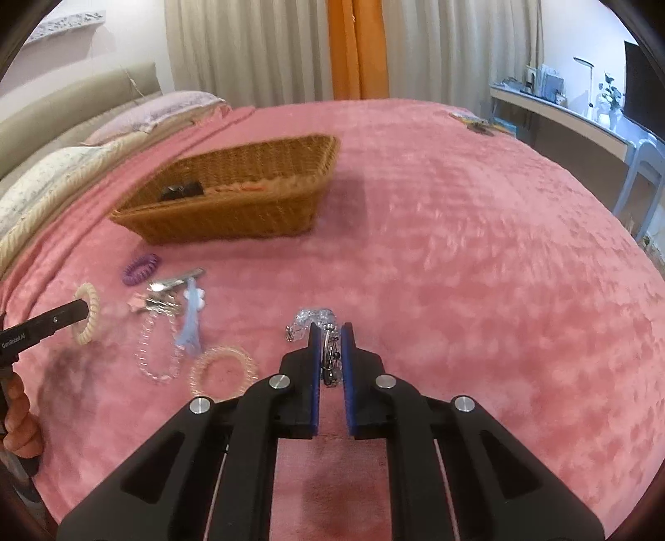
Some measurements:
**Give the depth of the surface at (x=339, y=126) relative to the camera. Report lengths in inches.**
About 24.2 inches from the camera.

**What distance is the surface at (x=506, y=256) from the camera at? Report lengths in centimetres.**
I'd estimate 20.4 centimetres.

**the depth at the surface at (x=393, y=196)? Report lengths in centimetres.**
I'd say 29.5 centimetres.

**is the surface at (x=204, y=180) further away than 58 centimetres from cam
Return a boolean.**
false

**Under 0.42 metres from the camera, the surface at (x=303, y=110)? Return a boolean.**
false

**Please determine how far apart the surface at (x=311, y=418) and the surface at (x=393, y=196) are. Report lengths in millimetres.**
Just about 277 millimetres.

